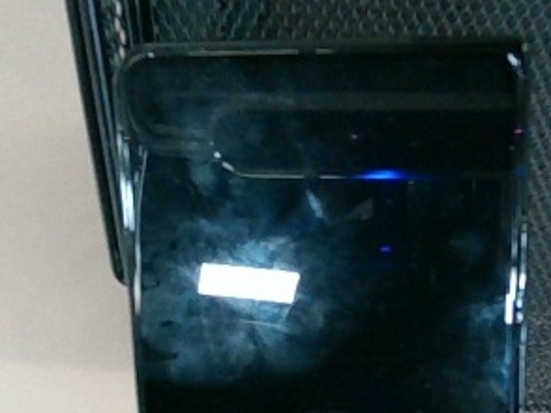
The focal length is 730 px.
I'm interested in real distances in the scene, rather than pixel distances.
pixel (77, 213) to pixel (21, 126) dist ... 0.045 m
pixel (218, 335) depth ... 0.135 m
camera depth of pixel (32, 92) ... 0.327 m
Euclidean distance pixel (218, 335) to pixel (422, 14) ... 0.187 m
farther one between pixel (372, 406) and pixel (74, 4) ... pixel (74, 4)
